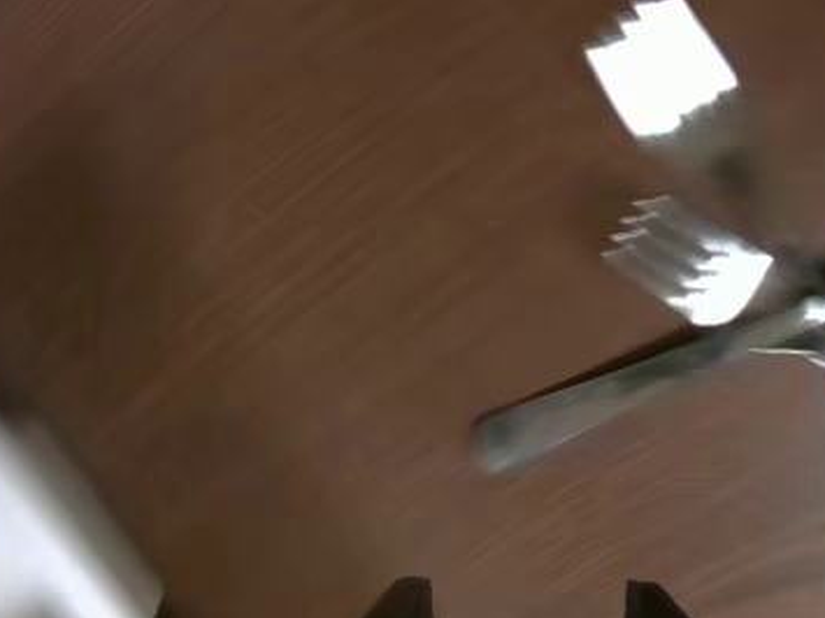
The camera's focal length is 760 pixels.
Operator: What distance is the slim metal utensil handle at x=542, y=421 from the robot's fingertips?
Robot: 6.0 in
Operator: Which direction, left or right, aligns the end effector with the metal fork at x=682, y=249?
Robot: Right
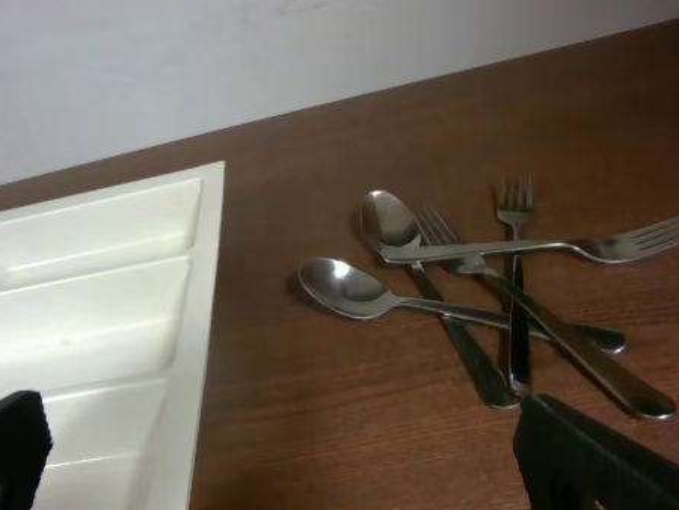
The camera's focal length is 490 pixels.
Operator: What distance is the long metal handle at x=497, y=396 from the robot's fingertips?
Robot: 8.1 in
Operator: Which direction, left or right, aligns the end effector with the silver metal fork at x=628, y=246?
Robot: Right
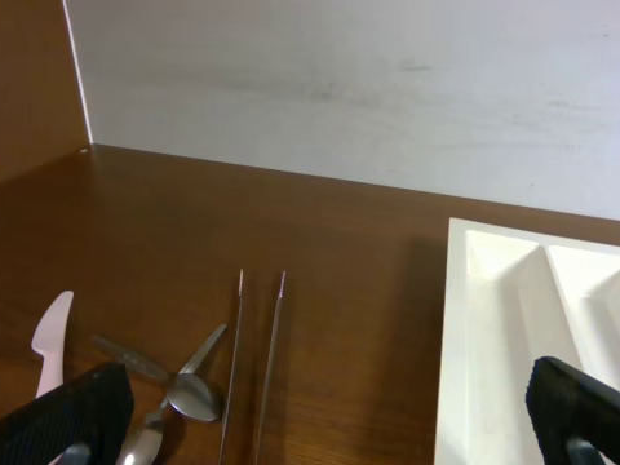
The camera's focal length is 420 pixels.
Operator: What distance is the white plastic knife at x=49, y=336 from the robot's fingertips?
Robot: 12.5 in
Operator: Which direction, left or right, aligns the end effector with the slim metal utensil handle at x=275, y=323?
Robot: Left
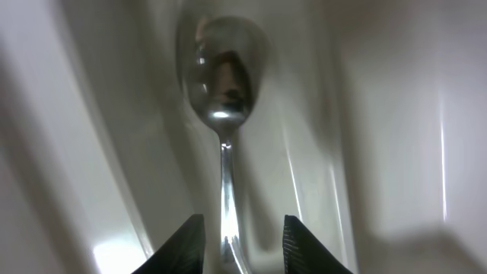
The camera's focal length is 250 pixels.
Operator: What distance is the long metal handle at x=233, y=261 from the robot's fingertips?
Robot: 4.2 in
